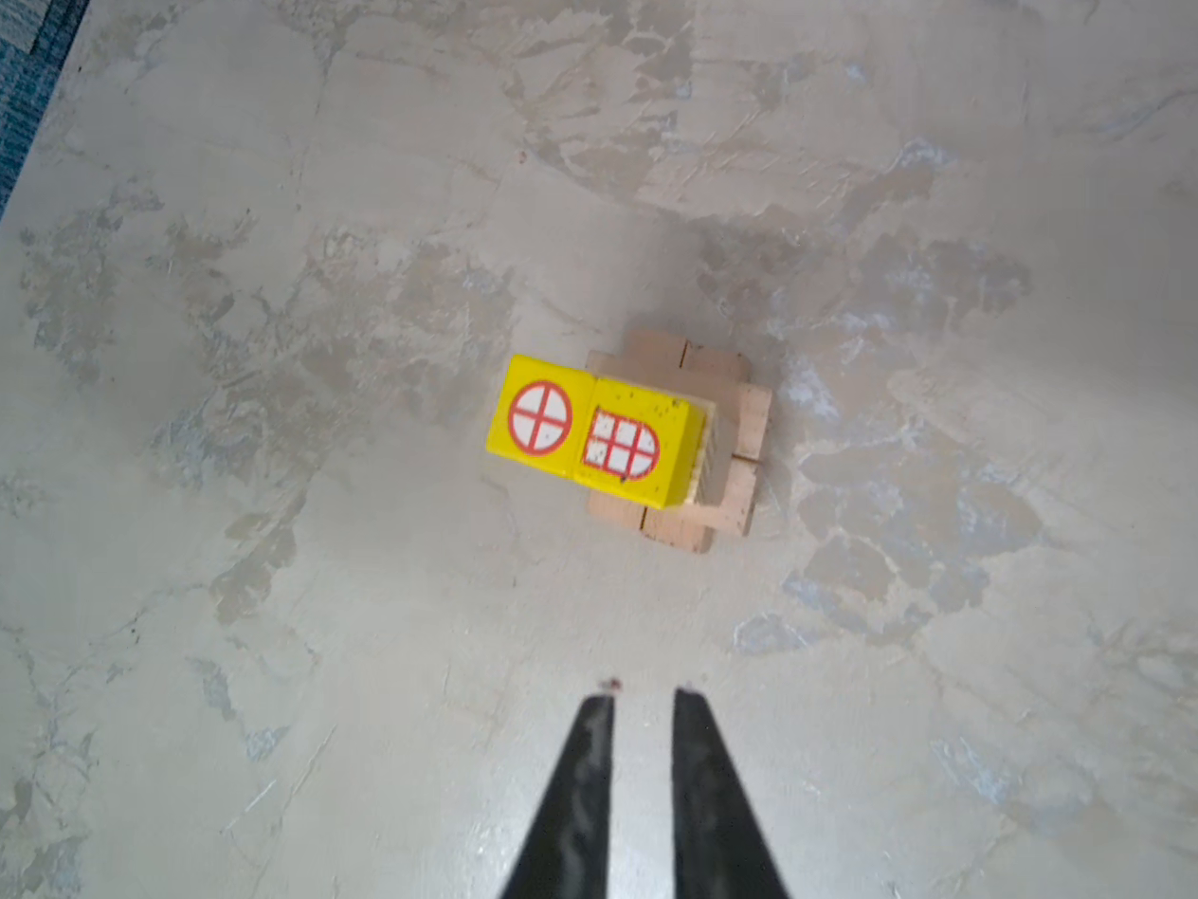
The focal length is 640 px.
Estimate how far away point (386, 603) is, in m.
0.298
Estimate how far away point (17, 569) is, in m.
0.380
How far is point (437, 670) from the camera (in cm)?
28.3
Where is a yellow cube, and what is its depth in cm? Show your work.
Pixel: (644, 432)
Edge pixels: (579, 425), (695, 461)
Size in pixels = √((695 − 579)² + (461 − 425)²) = 121 px
Physical size ≈ 3.4 cm
Depth = focal length × physical size / size in pixels = 640 × 3.4 / 121 = 18.0 cm
